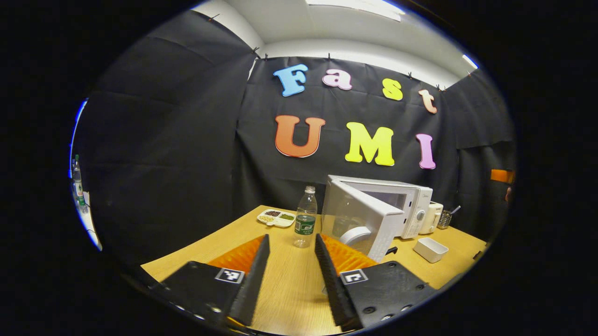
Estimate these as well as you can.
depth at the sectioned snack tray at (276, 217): 59.1 centimetres
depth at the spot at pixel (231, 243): 34.9 centimetres
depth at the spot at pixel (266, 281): 22.0 centimetres
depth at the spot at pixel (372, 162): 83.6 centimetres
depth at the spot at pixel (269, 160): 84.8 centimetres
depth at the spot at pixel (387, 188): 40.7 centimetres
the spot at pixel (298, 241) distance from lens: 38.8 centimetres
